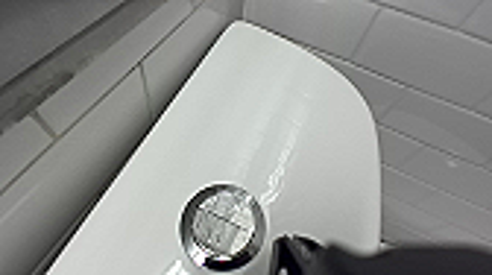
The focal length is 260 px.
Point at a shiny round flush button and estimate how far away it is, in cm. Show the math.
Pixel: (224, 220)
Edges: (183, 228), (265, 228)
Size in the image = 265 - 183 = 82 px
Real size: about 6.0 cm
Depth = focal length * real size / size in the image = 260 * 6.0 / 82 = 19.0 cm
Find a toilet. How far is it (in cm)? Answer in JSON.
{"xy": [250, 171], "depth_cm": 22.3}
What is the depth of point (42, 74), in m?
0.135
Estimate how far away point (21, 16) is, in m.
0.114
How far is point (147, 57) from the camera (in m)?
0.214
